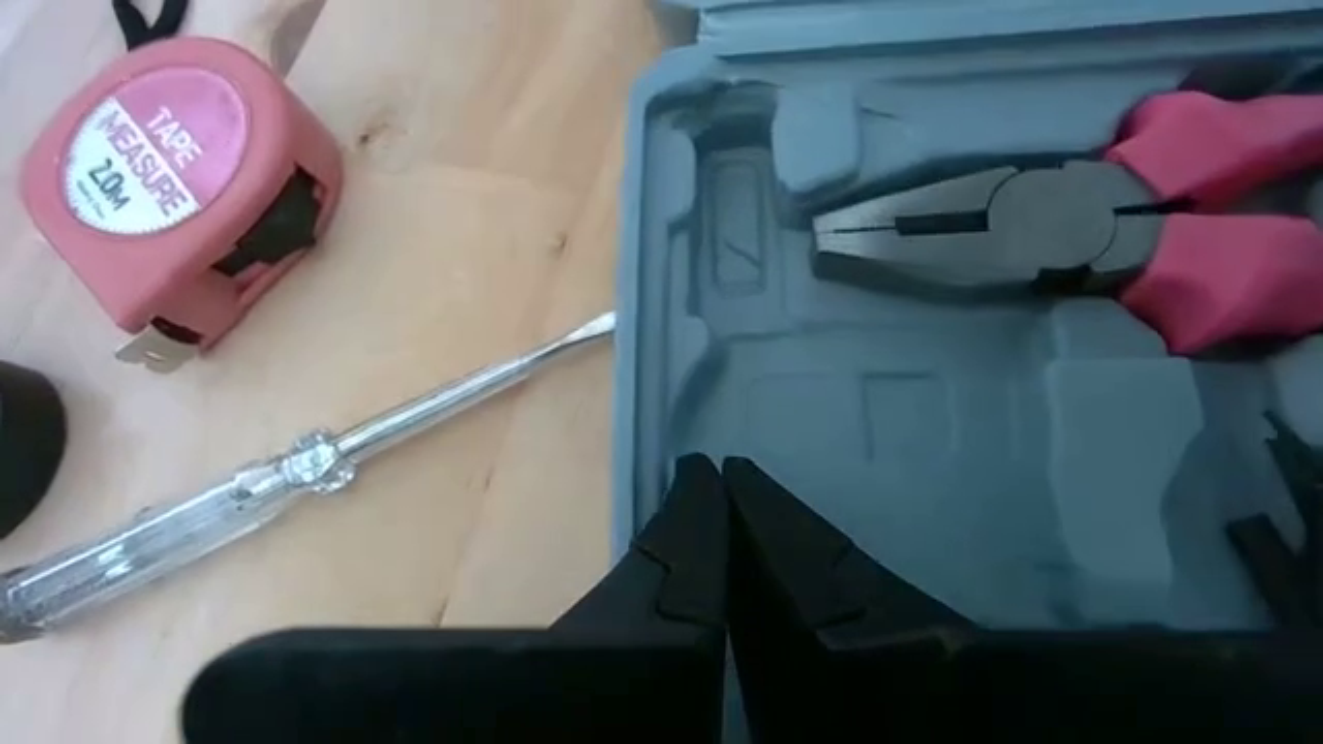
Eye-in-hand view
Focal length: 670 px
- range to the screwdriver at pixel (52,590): 12 cm
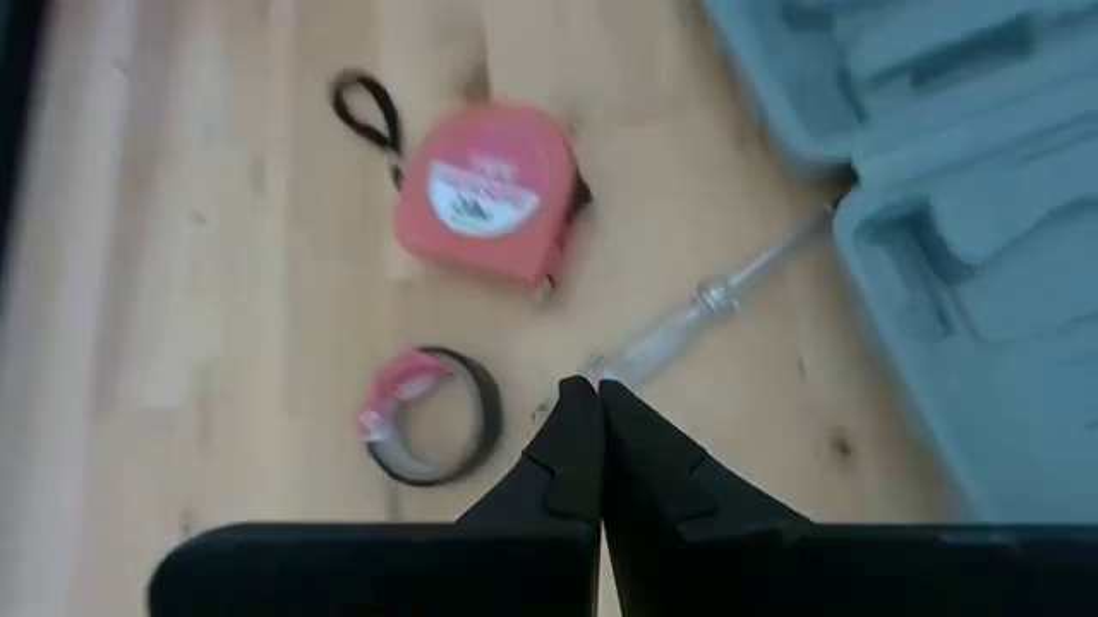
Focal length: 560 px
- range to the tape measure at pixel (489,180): 18 cm
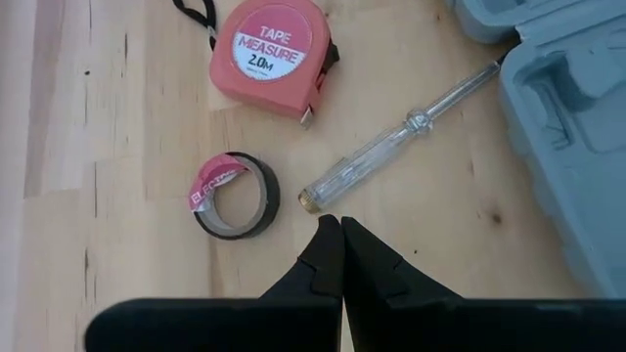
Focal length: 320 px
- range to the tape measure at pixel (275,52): 15 cm
